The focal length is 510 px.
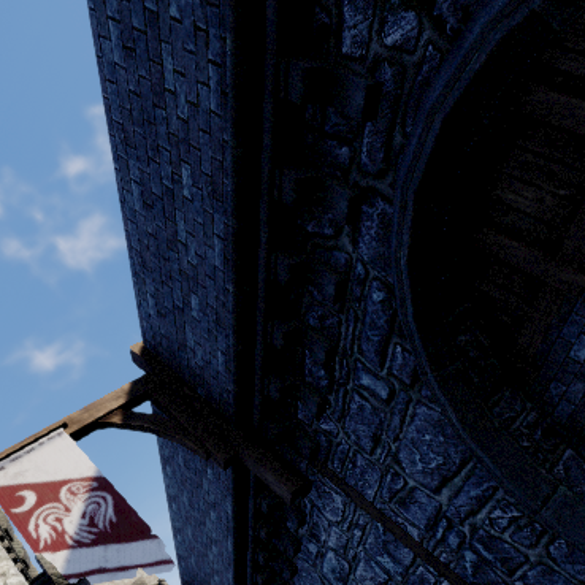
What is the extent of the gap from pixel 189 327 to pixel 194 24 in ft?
13.4

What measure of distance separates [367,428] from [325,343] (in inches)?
51.2

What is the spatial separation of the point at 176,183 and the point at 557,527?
221 inches

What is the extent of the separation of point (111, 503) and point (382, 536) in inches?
148

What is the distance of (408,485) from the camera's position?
6.25 metres

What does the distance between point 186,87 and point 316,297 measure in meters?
2.61

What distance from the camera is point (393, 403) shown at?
583cm

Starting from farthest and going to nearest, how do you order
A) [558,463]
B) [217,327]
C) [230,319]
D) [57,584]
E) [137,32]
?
[57,584] > [217,327] > [230,319] > [137,32] > [558,463]

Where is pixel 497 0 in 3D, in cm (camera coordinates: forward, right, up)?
(331, 135, 189)

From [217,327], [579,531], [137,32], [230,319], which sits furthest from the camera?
[217,327]

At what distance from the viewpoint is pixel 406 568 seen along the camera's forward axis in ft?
22.9

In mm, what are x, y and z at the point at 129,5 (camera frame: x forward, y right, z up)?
(5689, -1634, 2928)

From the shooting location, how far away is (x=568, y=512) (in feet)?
14.5

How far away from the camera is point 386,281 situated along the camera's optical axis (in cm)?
519

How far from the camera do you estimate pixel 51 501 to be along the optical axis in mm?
6687

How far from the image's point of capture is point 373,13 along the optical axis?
13.8 ft

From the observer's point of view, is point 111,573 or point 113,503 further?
point 113,503

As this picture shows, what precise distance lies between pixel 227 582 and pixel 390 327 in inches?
372

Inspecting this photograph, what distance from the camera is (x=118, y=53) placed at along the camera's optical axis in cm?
620

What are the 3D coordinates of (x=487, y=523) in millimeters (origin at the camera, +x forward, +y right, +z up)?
(5455, 2256, -2676)

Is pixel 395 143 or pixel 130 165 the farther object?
pixel 130 165

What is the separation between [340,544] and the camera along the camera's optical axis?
8113 mm

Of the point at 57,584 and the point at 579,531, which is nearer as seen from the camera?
the point at 579,531
